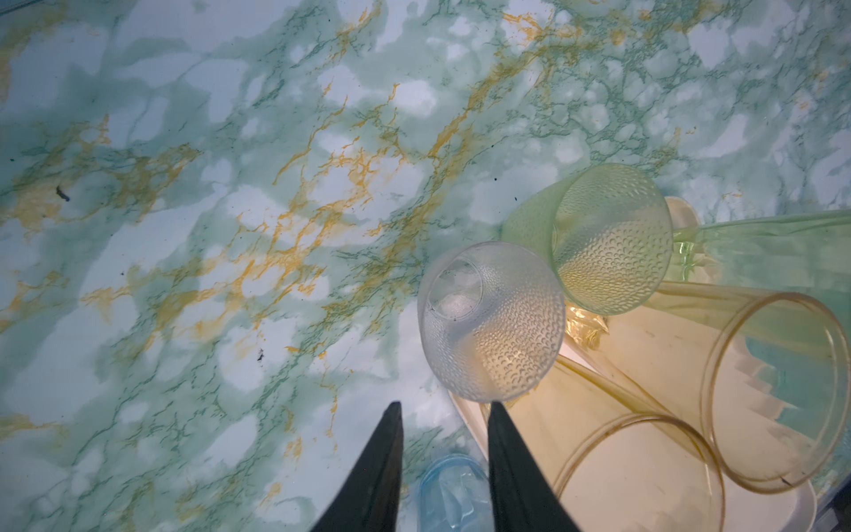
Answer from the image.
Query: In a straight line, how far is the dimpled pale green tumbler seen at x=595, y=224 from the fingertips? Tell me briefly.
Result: My estimate: 128 millimetres.
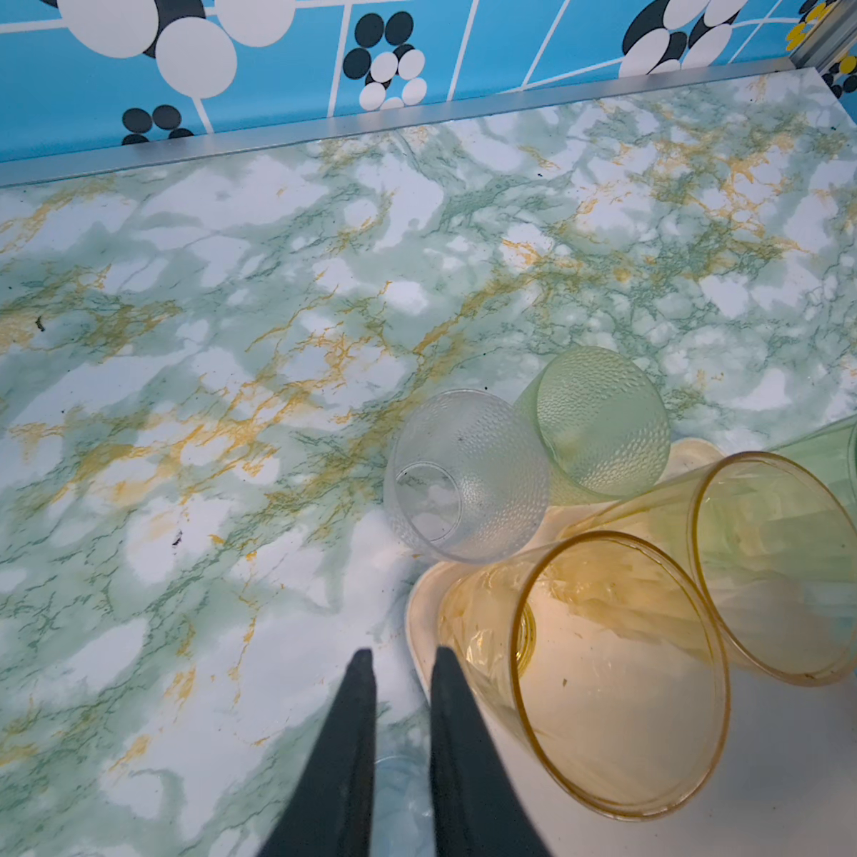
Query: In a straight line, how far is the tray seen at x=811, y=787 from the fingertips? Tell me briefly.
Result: My estimate: 386 millimetres.
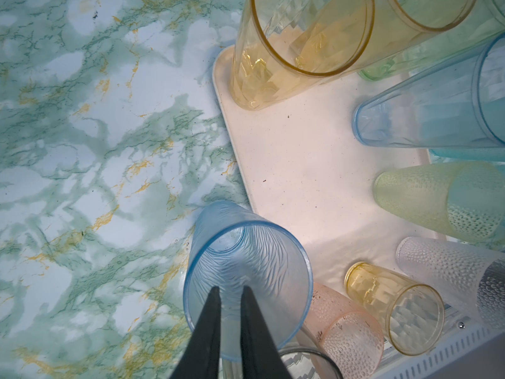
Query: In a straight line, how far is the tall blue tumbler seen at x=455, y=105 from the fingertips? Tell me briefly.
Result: My estimate: 228 millimetres.
